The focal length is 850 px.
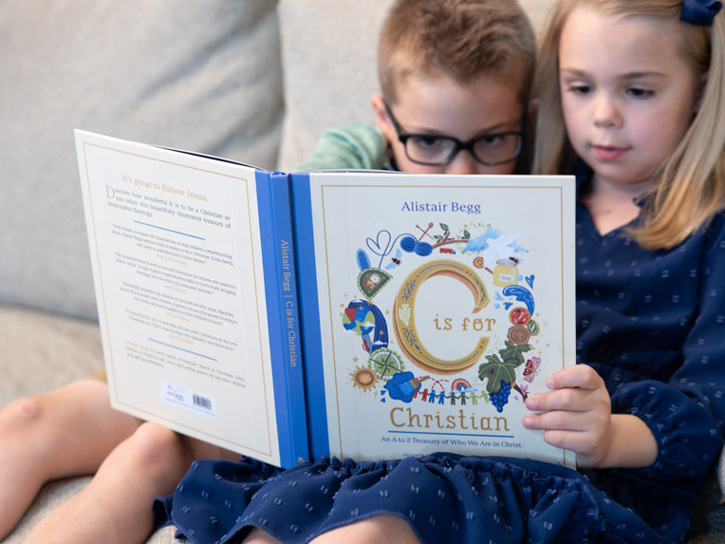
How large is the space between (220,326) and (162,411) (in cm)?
18

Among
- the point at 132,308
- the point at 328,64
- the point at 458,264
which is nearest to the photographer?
the point at 458,264

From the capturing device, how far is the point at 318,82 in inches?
57.3

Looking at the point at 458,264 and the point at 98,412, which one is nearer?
the point at 458,264

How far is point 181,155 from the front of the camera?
2.87 feet

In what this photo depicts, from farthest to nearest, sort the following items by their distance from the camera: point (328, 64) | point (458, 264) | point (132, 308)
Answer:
point (328, 64), point (132, 308), point (458, 264)

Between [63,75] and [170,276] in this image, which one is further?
[63,75]

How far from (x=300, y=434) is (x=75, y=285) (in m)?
0.86

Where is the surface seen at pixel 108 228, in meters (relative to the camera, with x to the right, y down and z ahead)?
(-0.30, -0.05, 0.98)

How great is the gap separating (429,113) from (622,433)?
522 mm

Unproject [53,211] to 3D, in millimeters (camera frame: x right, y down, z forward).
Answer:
(-600, -118, 1616)

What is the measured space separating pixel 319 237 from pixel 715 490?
59cm

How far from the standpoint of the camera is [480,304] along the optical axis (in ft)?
2.78

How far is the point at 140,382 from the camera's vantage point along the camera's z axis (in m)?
1.04

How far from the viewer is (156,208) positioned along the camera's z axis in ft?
3.03

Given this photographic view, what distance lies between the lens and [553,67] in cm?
125

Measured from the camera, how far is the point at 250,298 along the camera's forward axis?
895mm

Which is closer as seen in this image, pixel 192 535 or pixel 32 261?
pixel 192 535

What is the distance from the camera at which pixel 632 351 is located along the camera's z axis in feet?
3.62

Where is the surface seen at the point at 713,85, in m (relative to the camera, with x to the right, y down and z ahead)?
(0.46, -0.24, 1.13)

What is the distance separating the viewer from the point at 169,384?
3.32ft

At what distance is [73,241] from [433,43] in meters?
0.81

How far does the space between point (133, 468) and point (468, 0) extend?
813 millimetres
